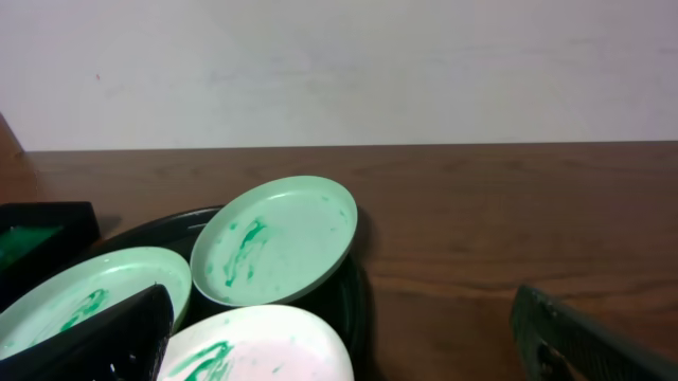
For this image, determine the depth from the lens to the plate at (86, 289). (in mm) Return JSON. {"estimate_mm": 365}
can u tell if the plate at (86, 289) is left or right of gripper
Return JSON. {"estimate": "left"}
